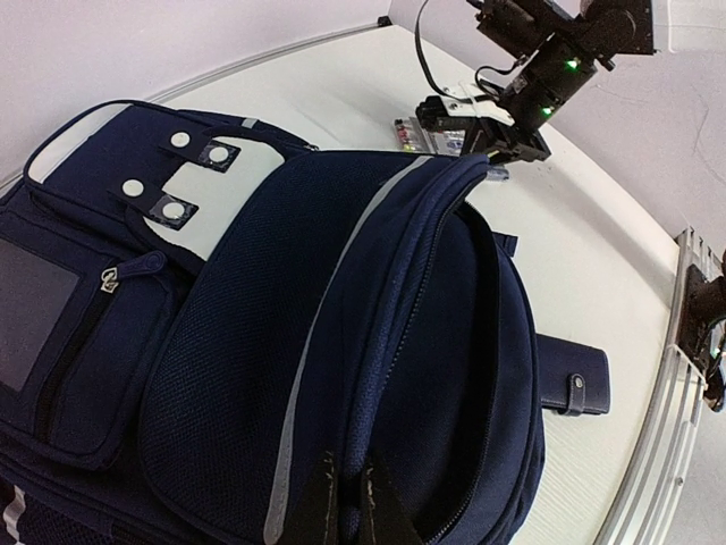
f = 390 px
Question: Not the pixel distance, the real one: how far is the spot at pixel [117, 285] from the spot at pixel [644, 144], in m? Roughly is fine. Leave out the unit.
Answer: 0.75

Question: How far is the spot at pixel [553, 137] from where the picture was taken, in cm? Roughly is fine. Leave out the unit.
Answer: 58

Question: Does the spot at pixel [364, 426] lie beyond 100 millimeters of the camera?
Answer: No

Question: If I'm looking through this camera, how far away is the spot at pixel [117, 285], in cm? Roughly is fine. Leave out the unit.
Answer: 19

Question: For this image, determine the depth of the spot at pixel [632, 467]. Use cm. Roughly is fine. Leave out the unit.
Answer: 30

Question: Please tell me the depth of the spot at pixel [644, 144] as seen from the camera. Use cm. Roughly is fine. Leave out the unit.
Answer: 52

